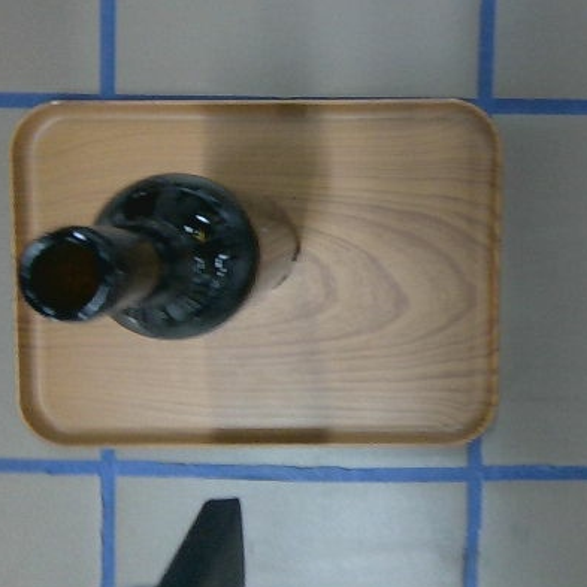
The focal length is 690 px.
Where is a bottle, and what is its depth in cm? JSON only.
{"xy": [176, 253], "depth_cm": 26.0}
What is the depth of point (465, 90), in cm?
44.8
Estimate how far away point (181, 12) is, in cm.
44.4
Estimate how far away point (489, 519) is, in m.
0.464
